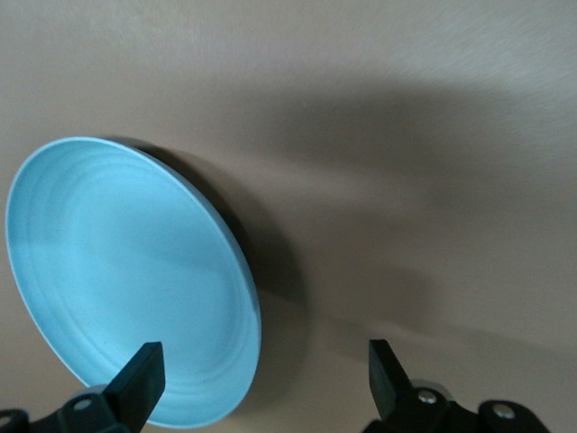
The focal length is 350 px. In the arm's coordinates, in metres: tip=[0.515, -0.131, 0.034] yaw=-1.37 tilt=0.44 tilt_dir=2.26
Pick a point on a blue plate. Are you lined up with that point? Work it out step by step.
Blue plate: at (124, 259)
Spot straight below the gripper: (298, 301)
Gap right in the picture ~ -0.123 m
Gap up in the picture ~ 0.009 m
Picture right, in the arm's axes = (cos(yaw), sin(yaw)) = (cos(-1.37), sin(-1.37)) = (0.199, -0.980)
Picture up, in the arm's axes = (-sin(yaw), cos(yaw)) = (0.980, 0.199)
Move = gap right * picture right + gap up * picture up = -0.123 * (0.199, -0.980) + 0.009 * (0.980, 0.199) = (-0.016, 0.122) m
Target = tip + move = (0.515, -0.131) + (-0.016, 0.122) = (0.499, -0.009) m
Distance to move = sqrt((-0.016)**2 + 0.122**2) = 0.123 m
Lined up (within 0.02 m)? 0.123 >= 0.02, so no
